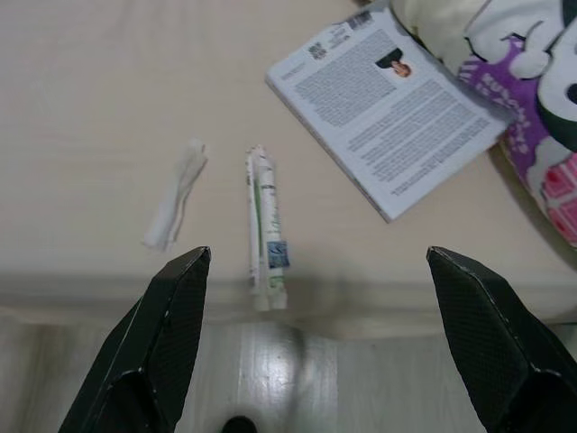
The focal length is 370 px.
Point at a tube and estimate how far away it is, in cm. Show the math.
Pixel: (264, 233)
Opposite edges: (264, 150), (271, 309)
Span in pixels = √((271 − 264)² + (309 − 150)²) = 159 px
Real span ≈ 15.2 cm
Distance = focal length × real span / span in pixels = 370 × 15.2 / 159 = 35.4 cm
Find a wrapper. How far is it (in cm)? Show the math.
Pixel: (176, 196)
Opposite edges: (155, 248), (202, 142)
Span in pixels = √((202 − 155)² + (248 − 142)²) = 116 px
Real span ≈ 11.5 cm
Distance = focal length × real span / span in pixels = 370 × 11.5 / 116 = 36.7 cm
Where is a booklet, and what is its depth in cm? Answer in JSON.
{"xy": [388, 107], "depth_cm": 36.4}
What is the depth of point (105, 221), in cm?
35.1
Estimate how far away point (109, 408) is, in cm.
6.1
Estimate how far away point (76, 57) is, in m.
0.419
